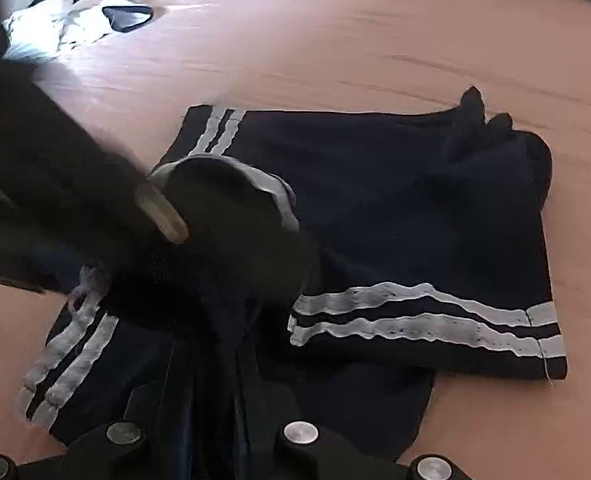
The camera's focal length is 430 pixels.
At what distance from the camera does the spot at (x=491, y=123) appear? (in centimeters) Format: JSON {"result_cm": 25.0}
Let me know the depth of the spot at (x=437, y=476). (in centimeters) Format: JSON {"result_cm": 7.0}
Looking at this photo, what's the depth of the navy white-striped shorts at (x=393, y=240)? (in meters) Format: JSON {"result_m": 0.196}
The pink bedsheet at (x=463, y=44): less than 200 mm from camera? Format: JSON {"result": false}
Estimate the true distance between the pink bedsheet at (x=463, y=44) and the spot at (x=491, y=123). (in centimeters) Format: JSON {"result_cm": 15.9}
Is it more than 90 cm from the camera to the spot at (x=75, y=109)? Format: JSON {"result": false}
